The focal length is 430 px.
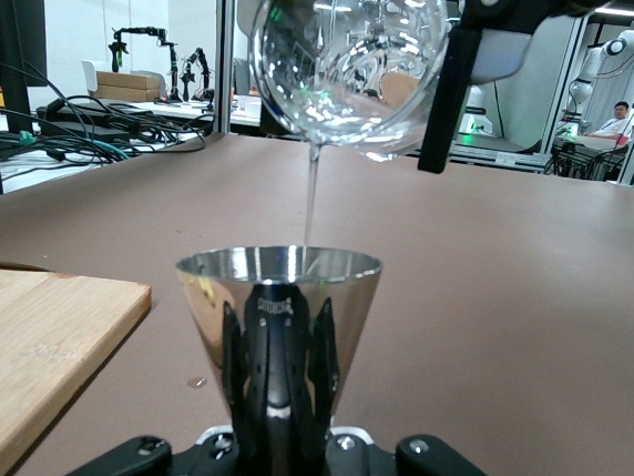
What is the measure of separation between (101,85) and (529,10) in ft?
8.179

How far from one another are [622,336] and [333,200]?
0.420m

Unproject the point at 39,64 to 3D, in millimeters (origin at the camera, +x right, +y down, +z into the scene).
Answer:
(-573, -357, 884)

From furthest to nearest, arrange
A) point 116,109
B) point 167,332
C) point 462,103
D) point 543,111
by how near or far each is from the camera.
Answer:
point 543,111, point 116,109, point 167,332, point 462,103

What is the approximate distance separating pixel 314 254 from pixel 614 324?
1.162 feet

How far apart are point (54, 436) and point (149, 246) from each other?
0.803ft

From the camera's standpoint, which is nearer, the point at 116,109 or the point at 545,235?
the point at 545,235

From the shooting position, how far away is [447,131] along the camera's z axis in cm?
21.1

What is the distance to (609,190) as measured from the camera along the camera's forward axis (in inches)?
42.33

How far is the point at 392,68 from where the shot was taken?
8.65 inches

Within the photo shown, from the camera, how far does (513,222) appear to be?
0.671 m

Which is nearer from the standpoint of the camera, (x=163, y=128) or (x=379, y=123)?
(x=379, y=123)

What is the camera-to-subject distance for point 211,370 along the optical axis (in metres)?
0.257

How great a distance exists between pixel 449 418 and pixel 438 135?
0.511 ft

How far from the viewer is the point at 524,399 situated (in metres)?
0.263

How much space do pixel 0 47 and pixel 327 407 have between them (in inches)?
37.49

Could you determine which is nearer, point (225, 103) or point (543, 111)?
point (225, 103)

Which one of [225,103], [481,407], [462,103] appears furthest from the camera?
[225,103]

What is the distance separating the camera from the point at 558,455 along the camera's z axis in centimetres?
22.3

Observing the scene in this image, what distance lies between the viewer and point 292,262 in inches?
5.69

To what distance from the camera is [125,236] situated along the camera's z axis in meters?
0.442

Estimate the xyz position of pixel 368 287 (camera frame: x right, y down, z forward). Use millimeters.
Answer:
(12, 11, 98)

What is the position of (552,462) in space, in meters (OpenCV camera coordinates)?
(0.122, 0.116, 0.218)
